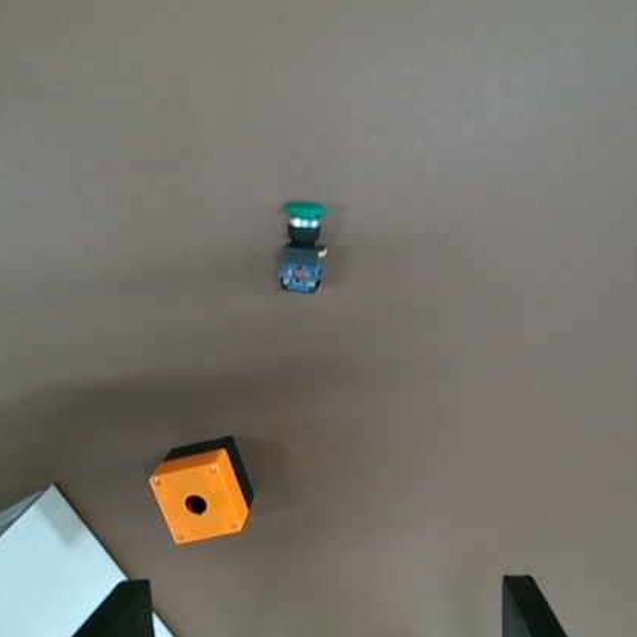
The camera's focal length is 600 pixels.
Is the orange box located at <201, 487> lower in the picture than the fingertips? no
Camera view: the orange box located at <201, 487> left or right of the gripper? left
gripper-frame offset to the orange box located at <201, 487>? left 5.7 inches / down 3.9 inches / forward 15.9 inches
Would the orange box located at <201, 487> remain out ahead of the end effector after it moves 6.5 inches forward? yes
